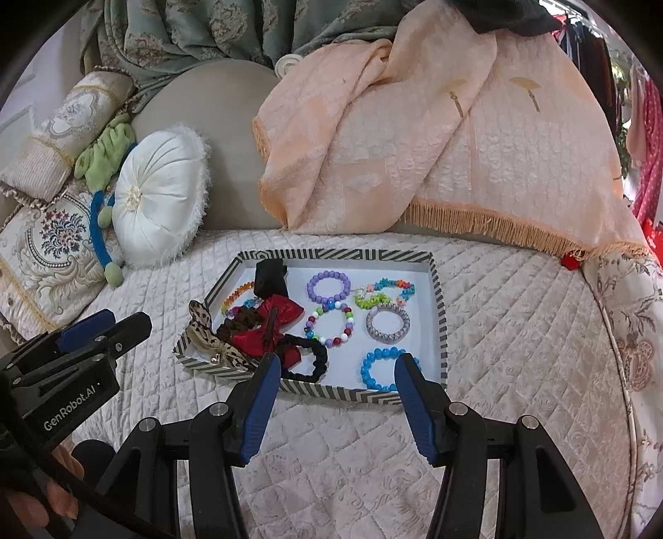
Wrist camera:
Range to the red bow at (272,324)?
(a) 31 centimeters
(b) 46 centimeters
(a)
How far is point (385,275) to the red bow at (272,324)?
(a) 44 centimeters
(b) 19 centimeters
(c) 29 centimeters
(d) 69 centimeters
(b)
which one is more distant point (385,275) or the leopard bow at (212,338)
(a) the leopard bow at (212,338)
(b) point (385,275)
(b)
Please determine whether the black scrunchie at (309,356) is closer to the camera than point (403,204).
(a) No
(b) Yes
(b)
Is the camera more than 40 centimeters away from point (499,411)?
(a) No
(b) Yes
(a)
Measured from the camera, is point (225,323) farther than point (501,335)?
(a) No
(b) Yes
(b)
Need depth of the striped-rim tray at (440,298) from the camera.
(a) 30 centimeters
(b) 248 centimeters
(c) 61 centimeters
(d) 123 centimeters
(a)
